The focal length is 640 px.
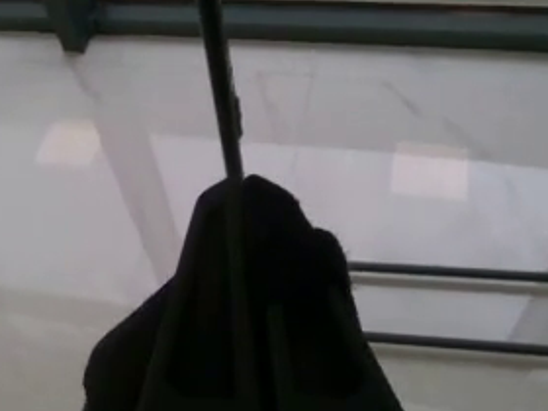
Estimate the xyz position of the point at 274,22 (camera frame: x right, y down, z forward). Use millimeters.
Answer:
(-3, -414, 1469)

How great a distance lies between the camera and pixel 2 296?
45.76 inches

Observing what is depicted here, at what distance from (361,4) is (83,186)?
0.747 meters

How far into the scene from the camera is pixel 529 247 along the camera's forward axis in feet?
3.920

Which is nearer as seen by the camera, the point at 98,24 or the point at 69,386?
the point at 69,386

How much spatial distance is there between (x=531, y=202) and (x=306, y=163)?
0.417 metres

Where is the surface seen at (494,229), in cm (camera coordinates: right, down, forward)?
(38.9, 4.5, 121.5)

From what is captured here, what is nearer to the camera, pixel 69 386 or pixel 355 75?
pixel 69 386

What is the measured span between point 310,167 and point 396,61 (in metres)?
0.337

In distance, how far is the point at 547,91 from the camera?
1.385 m

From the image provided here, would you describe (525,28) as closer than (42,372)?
No

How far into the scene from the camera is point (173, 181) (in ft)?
4.222

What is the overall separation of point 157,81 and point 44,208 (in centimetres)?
39.5

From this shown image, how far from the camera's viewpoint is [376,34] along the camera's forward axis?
1.456 metres

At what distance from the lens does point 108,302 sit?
114.5 centimetres

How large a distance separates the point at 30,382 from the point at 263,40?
90.5 centimetres

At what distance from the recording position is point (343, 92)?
1.401 meters

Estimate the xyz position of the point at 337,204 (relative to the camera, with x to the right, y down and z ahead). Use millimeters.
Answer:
(116, -1, 1252)

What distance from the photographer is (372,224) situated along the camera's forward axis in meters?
1.229

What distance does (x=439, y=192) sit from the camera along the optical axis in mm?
1259

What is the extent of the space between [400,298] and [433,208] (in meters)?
0.196
